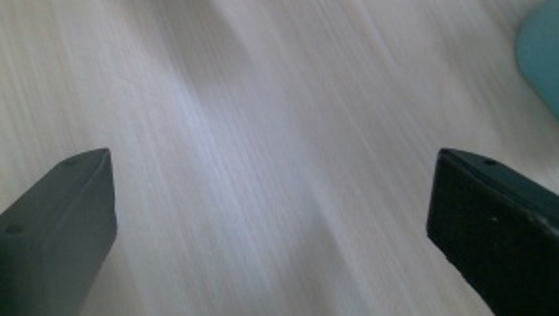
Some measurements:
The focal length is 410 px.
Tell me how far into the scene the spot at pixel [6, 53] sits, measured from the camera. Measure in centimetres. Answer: 13.5 cm
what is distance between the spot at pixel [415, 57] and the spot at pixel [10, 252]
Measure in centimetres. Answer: 16.4 cm
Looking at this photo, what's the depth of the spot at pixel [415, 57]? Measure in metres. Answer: 0.177 m
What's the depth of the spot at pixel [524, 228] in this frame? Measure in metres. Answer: 0.075 m
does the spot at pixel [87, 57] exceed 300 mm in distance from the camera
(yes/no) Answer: no
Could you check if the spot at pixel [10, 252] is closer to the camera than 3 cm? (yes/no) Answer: no
